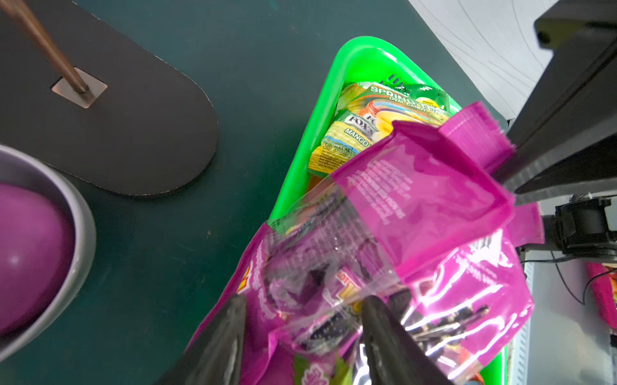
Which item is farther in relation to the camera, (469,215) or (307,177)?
(307,177)

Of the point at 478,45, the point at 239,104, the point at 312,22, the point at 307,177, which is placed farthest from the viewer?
the point at 478,45

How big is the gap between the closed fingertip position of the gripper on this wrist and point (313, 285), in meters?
0.012

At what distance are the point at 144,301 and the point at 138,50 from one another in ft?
0.678

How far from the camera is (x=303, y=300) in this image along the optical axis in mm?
90

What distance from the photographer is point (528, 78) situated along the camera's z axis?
496mm

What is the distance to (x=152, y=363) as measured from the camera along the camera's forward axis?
0.172 meters

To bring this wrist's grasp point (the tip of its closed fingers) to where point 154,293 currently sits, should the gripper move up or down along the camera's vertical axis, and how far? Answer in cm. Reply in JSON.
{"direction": "down", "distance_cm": 3.4}

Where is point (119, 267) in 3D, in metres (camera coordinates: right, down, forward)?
(-0.151, 0.061, 0.174)

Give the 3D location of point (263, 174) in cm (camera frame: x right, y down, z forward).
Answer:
(-4.7, -1.3, 24.2)

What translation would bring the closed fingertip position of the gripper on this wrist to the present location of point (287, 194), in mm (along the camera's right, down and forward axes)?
(-13, -45, 64)

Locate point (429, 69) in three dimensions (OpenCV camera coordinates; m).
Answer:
(0.252, -0.223, 0.437)

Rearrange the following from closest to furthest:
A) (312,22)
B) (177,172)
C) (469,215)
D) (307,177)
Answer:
1. (469,215)
2. (307,177)
3. (177,172)
4. (312,22)

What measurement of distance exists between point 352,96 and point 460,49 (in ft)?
1.662

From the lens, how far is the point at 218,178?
22.1 cm

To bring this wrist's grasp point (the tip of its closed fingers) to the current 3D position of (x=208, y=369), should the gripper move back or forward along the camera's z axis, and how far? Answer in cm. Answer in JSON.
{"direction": "back", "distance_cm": 3.7}

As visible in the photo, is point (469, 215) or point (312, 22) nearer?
point (469, 215)

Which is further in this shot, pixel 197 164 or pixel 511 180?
pixel 197 164

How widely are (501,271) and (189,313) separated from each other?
22.3 cm

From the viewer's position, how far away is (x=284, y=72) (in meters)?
0.280

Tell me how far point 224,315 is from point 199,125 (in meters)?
0.176

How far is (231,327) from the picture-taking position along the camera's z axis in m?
0.074

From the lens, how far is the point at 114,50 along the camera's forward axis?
18.7 centimetres

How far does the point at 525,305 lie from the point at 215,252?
22.1 cm

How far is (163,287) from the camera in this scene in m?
0.184

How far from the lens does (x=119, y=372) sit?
16.3cm

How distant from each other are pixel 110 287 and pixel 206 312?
76mm
